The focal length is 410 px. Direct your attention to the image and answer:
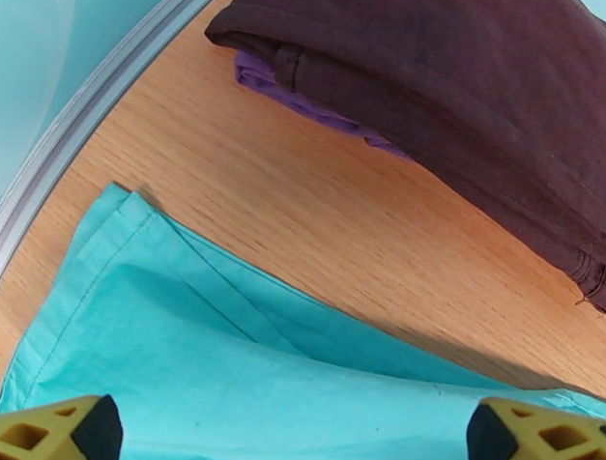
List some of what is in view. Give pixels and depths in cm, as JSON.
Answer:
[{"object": "leg hems", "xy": [120, 209], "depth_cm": 21.3}]

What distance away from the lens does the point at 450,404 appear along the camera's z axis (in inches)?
8.67

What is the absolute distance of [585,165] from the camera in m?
0.206

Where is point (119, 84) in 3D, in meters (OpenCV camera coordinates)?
(-0.143, -0.113, 0.278)

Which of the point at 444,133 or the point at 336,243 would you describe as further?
the point at 336,243

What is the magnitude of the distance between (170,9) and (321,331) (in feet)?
0.934

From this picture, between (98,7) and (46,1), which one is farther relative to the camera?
(98,7)

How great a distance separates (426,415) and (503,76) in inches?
8.22

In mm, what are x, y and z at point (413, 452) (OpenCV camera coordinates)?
(68, 137, 216)

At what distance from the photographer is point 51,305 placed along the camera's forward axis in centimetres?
19.8

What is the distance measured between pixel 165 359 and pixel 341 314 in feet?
0.333

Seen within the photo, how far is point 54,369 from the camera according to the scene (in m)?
0.192

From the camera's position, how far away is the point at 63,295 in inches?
7.94

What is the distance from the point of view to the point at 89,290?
0.673ft

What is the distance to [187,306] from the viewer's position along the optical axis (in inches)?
8.48

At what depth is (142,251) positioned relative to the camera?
21.5cm

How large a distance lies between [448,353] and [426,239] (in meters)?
0.073
